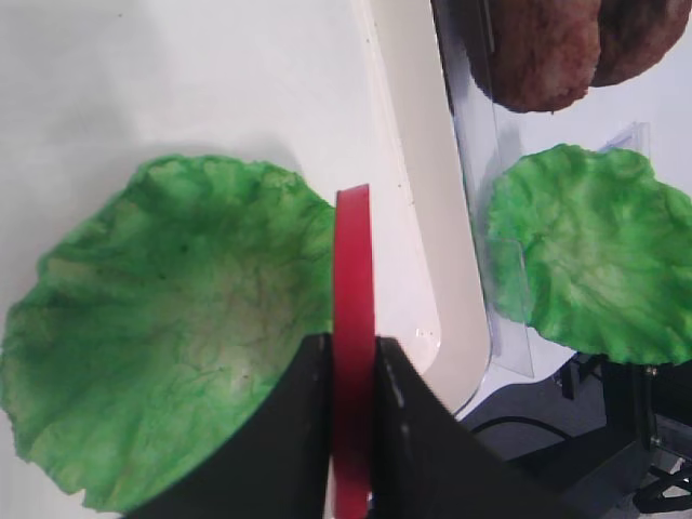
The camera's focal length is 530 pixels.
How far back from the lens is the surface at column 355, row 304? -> 4 inches
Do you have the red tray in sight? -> no
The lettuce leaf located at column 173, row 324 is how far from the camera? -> 6 inches
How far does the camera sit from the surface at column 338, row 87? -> 8 inches
